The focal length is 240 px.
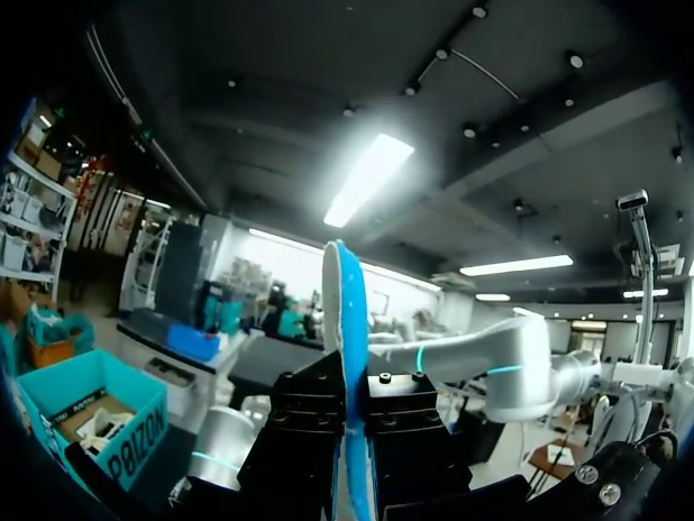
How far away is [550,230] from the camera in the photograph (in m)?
2.444

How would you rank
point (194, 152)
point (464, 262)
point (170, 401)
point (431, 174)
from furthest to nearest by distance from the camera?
point (464, 262) > point (194, 152) > point (431, 174) > point (170, 401)

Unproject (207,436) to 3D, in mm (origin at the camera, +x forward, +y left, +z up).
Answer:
(264, 238, -291)

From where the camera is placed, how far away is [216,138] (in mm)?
2704

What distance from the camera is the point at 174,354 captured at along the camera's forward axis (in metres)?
1.006

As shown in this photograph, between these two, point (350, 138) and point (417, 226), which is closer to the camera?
point (350, 138)

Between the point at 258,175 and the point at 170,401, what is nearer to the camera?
the point at 170,401

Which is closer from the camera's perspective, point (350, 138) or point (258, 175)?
point (350, 138)

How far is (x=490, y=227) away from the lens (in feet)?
9.248

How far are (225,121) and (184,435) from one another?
315.9 cm

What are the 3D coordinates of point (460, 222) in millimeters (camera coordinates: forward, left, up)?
(3166, -1659, 560)

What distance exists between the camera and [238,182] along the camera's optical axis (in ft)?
12.507

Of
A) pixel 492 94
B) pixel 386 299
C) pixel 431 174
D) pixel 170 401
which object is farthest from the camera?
pixel 386 299

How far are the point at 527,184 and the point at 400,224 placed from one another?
1.945 m

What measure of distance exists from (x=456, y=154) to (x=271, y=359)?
99.35 inches

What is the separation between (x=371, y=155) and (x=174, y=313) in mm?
1935

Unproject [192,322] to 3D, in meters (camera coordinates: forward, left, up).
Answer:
(1.445, 1.145, -0.449)

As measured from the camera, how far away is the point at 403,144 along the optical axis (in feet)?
5.141

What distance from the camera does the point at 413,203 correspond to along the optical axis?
292.3 cm

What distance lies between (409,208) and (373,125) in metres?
1.256

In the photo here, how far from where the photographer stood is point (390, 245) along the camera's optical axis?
189.78 inches

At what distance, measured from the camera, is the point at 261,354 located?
1.627 m

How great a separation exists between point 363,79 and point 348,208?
1475 mm
